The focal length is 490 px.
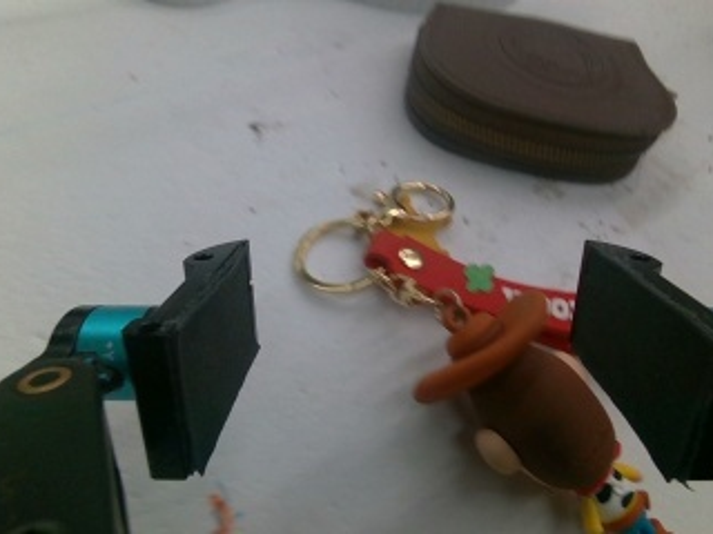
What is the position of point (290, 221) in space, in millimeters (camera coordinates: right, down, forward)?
(-22, -15, 165)

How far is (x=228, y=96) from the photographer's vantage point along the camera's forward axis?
0.662 feet

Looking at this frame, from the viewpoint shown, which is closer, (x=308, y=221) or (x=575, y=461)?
(x=575, y=461)

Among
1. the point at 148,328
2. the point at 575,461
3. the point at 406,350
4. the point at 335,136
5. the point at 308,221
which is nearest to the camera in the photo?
the point at 148,328

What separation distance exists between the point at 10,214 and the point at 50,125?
0.144 feet

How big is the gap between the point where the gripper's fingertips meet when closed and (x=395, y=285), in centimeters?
3.4

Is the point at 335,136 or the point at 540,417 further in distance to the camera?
the point at 335,136

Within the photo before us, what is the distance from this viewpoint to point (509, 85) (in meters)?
0.183

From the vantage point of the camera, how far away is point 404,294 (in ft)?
0.481

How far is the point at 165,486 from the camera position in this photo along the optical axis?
0.365 feet

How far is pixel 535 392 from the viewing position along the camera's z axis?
110 mm

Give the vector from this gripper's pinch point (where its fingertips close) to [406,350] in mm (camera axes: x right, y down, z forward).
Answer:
(1, 17, 27)

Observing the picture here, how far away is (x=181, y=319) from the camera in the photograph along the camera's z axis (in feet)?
0.229

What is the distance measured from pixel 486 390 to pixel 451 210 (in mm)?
74

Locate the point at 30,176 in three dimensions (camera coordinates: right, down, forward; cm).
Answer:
(-10.7, -3.0, 16.2)

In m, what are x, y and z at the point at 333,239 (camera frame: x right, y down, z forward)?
(-0.008, -0.009, 0.162)

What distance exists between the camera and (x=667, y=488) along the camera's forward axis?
4.93 inches

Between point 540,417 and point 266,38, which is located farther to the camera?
point 266,38

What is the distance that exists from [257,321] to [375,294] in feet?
0.120

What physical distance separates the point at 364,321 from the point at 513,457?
0.055 metres

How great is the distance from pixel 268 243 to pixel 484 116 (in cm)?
9.3

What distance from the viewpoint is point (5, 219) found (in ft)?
0.493

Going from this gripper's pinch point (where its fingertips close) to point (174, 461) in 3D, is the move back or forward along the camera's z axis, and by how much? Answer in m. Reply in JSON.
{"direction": "back", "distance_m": 0.042}

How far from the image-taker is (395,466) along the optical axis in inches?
4.73

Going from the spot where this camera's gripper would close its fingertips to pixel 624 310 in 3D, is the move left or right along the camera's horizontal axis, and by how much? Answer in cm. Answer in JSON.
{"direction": "right", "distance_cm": 3.4}

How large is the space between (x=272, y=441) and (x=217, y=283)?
0.056 meters

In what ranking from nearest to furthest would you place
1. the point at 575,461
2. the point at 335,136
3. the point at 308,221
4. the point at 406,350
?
the point at 575,461, the point at 406,350, the point at 308,221, the point at 335,136
